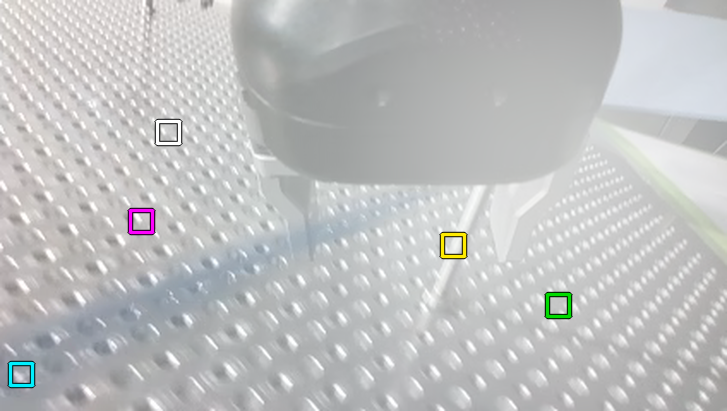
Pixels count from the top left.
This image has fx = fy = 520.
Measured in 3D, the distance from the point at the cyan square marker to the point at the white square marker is 20.0 cm.
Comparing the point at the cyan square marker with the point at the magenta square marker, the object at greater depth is the point at the magenta square marker.
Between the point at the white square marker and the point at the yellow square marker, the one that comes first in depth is the point at the yellow square marker.
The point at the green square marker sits 28.5 cm from the camera.
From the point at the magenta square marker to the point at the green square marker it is 21.8 cm.
